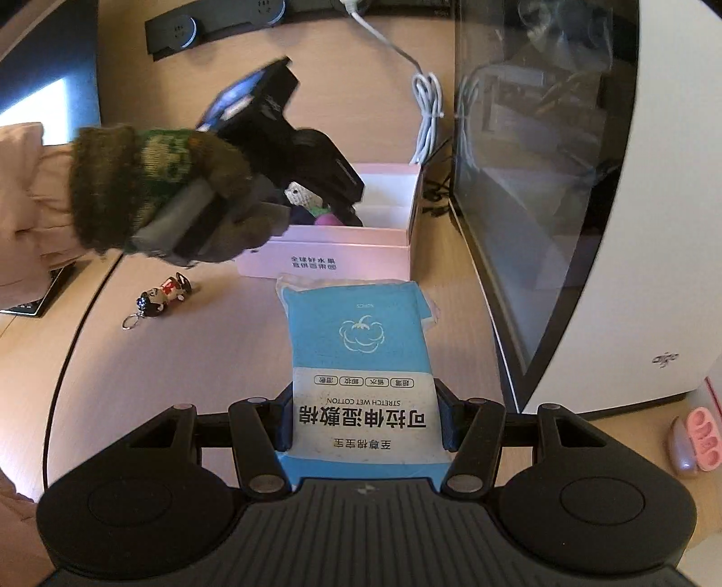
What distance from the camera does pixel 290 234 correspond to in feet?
1.108

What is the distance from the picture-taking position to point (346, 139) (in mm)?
510

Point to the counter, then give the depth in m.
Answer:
[190, 361], 0.291 m

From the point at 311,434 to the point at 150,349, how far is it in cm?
29.1

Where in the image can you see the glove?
(149,190)

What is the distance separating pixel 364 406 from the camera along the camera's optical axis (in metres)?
0.105

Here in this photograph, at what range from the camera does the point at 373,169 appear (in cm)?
46.6

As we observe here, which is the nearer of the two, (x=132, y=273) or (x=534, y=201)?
(x=534, y=201)

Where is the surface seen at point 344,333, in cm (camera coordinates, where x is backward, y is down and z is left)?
(-12.2, 1.0, 0.8)

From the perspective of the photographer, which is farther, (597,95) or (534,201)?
(534,201)

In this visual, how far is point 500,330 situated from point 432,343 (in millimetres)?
63

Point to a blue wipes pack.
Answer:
(361, 343)

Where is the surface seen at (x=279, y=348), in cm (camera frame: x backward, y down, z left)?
(-30.2, 4.0, 7.9)

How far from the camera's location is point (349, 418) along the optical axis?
0.103 m

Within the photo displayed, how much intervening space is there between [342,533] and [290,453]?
0.189 ft

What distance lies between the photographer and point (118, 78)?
402 millimetres

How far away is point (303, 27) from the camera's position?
38.5 centimetres

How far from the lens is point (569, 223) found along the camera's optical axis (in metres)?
0.151

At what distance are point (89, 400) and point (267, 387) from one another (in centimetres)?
20.2

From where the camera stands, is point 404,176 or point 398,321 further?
point 404,176
